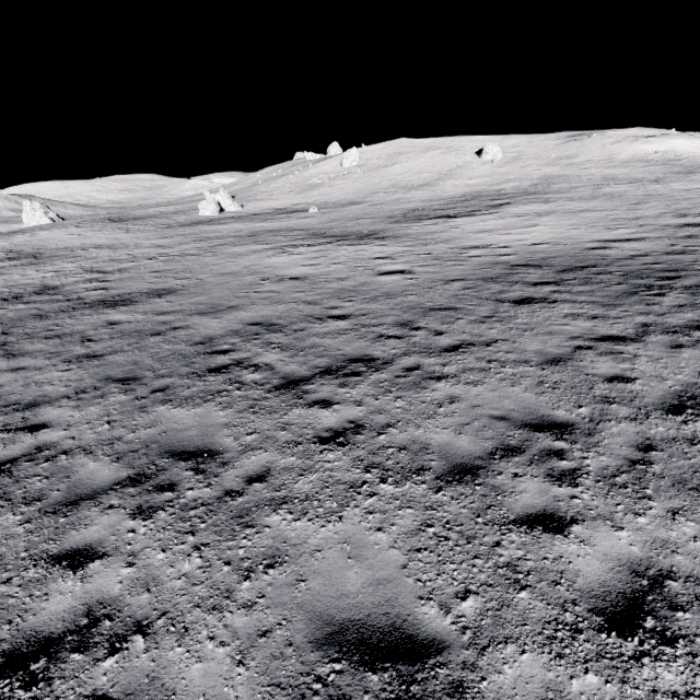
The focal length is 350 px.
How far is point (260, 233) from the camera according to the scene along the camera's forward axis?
30422mm

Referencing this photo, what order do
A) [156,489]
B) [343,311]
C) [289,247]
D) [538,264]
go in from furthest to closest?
[289,247]
[538,264]
[343,311]
[156,489]

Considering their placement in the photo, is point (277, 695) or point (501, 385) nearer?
point (277, 695)

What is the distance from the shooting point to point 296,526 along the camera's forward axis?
4.50 meters

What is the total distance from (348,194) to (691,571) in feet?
175

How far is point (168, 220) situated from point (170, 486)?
164 ft

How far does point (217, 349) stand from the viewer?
9.80m

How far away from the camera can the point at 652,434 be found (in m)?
5.41

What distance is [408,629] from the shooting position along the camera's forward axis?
11.1 ft

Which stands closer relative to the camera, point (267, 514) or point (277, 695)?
point (277, 695)

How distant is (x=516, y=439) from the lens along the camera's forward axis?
18.3ft

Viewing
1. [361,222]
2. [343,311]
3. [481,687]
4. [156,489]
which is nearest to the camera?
[481,687]

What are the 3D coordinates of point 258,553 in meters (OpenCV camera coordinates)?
(-1.10, 2.45, 4.21)

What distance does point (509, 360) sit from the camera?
784 cm

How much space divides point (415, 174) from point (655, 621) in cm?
5982

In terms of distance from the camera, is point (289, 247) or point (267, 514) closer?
point (267, 514)

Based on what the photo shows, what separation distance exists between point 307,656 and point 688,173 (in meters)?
55.2

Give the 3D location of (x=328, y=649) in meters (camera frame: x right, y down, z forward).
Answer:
(-0.20, 2.81, 3.29)

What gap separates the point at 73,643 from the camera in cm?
352

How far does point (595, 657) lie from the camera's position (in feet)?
10.1

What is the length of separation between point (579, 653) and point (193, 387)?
7656 millimetres

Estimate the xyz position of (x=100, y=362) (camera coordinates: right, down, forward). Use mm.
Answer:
(-6923, 348, 9695)

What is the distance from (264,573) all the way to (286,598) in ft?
1.34
